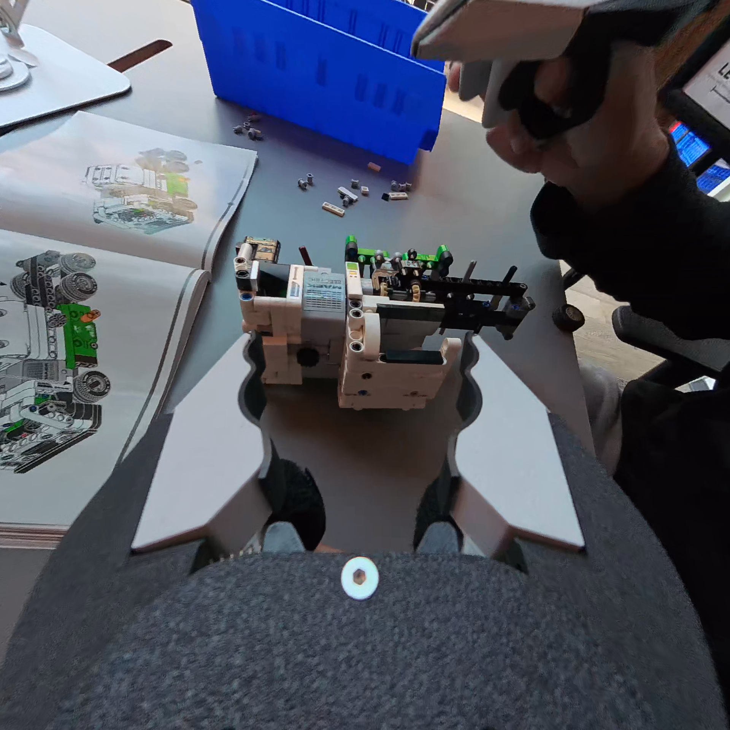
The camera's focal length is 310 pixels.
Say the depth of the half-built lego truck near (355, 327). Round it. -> 16 cm
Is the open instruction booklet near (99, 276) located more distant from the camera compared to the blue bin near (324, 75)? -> no
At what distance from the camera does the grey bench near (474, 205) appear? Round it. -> 41 cm
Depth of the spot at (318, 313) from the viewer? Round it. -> 17 cm
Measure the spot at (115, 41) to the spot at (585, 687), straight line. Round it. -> 68 cm
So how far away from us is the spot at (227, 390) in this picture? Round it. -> 10 cm
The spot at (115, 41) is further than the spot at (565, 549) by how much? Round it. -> 34 cm
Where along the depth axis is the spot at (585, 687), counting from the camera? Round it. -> 4 cm
